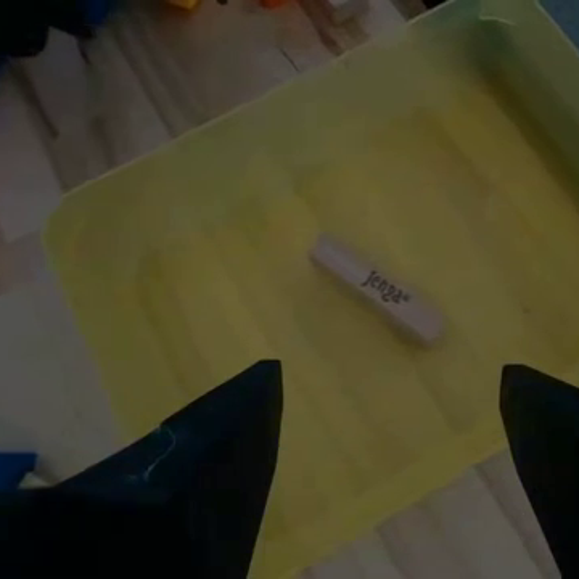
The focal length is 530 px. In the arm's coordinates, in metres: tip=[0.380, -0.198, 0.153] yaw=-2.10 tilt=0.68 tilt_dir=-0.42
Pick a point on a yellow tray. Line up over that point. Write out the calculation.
Yellow tray: at (455, 151)
Going straight down, the gripper lands at: (398, 428)
Gap right in the picture ≈ 0.037 m
Gap up in the picture ≈ 0.154 m
Picture right, in the arm's axes = (cos(yaw), sin(yaw)) = (cos(-2.10), sin(-2.10)) = (-0.505, -0.863)
Picture up, in the arm's axes = (-sin(yaw), cos(yaw)) = (0.863, -0.505)
Move = gap right × picture right + gap up × picture up = 0.037 × (-0.505, -0.863) + 0.154 × (0.863, -0.505) = (0.114, -0.110) m
New position = tip + move = (0.380, -0.198) + (0.114, -0.110) = (0.494, -0.308) m
Length of the move = √(0.114² + (-0.110)²) = 0.158 m
Lined up before moving (within 0.02 m)? 0.158 ≥ 0.02, so no
